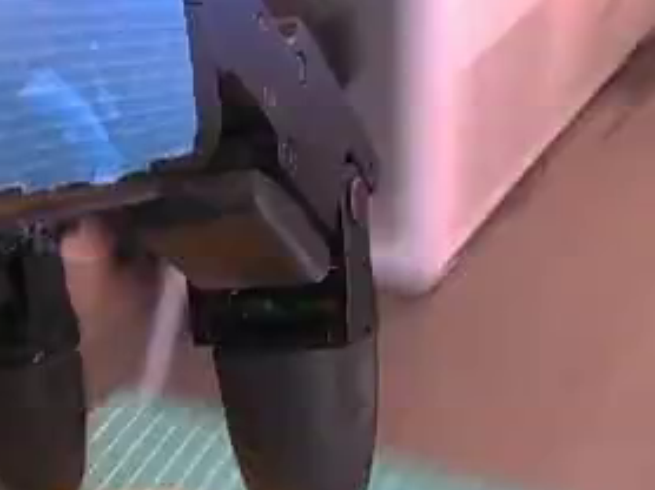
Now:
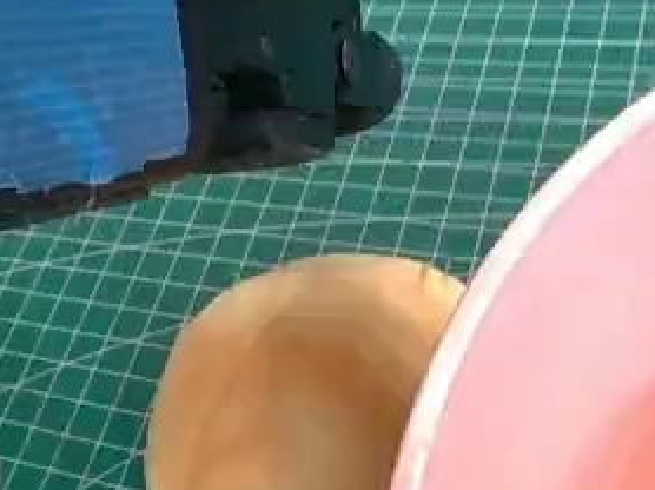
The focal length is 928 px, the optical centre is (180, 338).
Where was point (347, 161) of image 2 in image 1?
out of view
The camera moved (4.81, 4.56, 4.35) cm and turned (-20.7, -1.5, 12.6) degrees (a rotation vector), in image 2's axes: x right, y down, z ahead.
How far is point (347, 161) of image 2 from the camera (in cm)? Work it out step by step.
Match in image 1: out of view, so can't triangulate
Estimated depth ≈ 25.3 cm
